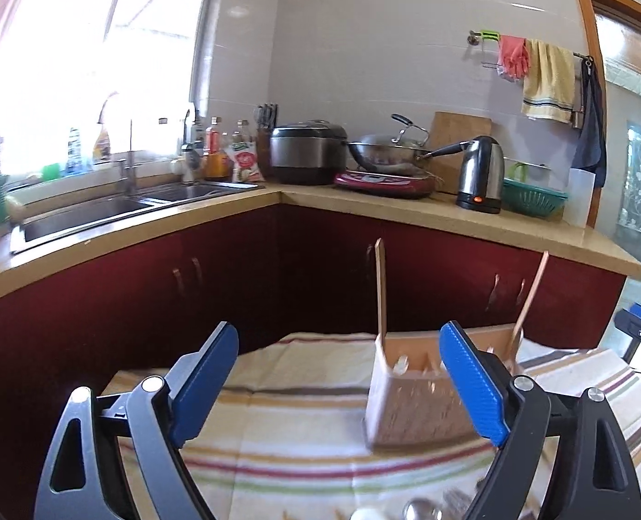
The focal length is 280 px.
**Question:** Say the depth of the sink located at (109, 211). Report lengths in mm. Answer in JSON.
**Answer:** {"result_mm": 739}

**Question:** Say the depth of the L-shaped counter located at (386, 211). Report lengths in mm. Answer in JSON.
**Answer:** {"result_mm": 734}

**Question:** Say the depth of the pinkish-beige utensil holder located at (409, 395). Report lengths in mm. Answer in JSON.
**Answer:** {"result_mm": 239}

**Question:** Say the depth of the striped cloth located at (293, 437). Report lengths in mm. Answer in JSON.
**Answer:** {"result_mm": 307}

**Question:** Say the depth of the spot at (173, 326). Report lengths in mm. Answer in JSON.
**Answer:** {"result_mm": 626}

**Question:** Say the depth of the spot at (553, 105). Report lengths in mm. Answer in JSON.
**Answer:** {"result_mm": 685}

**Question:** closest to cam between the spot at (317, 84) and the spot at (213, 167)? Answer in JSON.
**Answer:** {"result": "spot at (213, 167)"}

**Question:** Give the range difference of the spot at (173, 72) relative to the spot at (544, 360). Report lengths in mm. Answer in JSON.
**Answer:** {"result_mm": 619}

